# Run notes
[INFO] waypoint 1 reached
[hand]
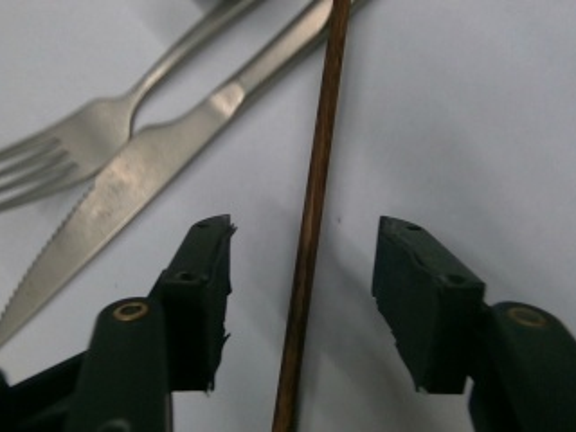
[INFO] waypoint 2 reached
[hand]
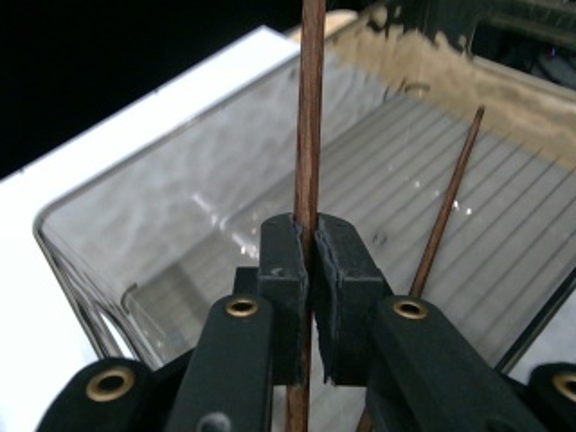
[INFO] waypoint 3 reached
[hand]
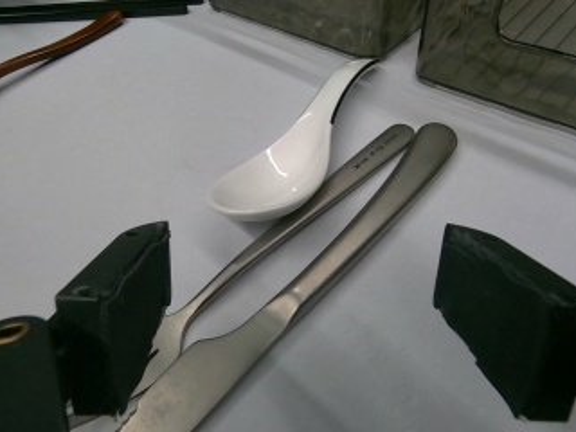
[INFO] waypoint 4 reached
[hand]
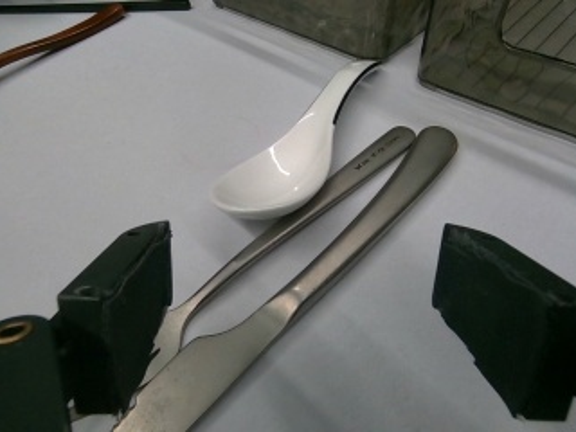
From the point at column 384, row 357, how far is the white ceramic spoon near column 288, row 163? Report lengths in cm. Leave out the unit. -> 9
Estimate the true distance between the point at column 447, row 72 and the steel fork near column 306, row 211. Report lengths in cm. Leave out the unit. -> 10
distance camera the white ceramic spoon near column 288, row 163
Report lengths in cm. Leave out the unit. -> 17
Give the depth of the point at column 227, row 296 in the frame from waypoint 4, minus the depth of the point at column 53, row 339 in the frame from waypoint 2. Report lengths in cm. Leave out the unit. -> -6
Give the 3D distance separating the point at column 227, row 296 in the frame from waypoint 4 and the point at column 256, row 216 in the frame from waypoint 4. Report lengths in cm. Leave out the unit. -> 3
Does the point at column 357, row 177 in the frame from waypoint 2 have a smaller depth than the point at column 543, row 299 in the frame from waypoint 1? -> No
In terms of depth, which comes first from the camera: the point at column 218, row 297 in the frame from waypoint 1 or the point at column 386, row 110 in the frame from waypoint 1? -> point at column 218, row 297 in the frame from waypoint 1
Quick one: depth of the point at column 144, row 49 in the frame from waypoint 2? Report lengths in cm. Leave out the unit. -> 45
